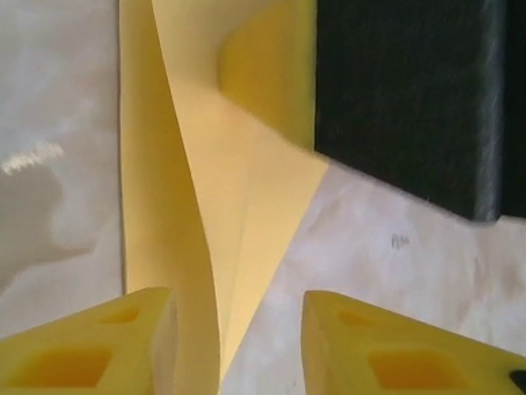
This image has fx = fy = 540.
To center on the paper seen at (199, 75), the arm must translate left.
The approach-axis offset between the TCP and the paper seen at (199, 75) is 7.8 cm.
